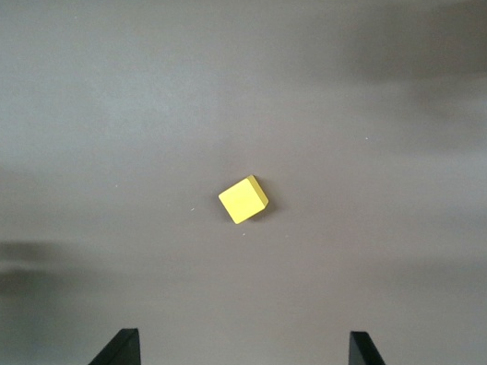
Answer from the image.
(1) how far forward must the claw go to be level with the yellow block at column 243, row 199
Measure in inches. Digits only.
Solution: 13.3
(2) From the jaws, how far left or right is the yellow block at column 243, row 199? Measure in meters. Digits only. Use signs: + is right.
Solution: -0.024
